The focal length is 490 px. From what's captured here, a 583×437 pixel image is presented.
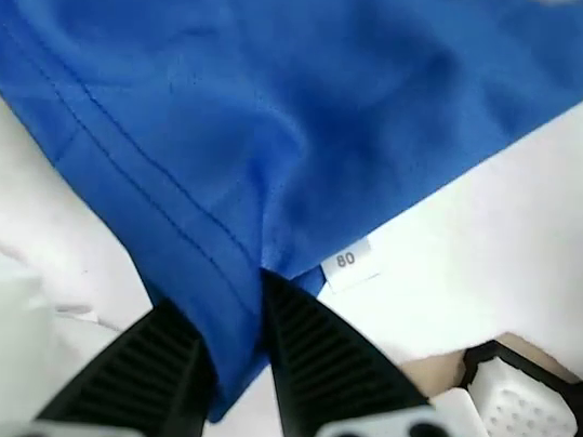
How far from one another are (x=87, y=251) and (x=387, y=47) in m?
0.137

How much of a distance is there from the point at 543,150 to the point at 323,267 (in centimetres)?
9.6

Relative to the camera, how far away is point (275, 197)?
0.585 ft

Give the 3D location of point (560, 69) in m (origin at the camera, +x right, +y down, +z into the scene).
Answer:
(0.092, -0.051, 0.172)

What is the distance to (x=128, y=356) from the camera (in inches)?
3.72

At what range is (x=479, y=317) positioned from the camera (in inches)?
8.95

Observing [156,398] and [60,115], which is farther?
[60,115]

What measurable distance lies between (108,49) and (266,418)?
0.613 feet

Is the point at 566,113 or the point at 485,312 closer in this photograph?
the point at 566,113

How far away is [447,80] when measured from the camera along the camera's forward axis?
16.9 centimetres

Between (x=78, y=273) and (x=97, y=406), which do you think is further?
(x=78, y=273)

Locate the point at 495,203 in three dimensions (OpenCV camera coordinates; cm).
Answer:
(8.2, -0.6, 20.0)

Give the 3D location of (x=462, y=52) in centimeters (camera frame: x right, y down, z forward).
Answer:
(5.7, -5.6, 16.6)

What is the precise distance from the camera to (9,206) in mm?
182

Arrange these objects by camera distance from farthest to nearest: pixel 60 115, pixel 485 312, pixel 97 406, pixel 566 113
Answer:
pixel 485 312 > pixel 566 113 > pixel 60 115 > pixel 97 406

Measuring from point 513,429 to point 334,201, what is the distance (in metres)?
0.152

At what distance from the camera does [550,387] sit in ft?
0.818

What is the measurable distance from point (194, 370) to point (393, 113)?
117 millimetres

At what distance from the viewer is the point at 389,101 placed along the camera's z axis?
0.567 feet

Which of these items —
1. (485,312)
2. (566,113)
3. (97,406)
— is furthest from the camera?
(485,312)

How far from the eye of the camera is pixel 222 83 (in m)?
0.163

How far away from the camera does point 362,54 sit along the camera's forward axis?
0.166 m
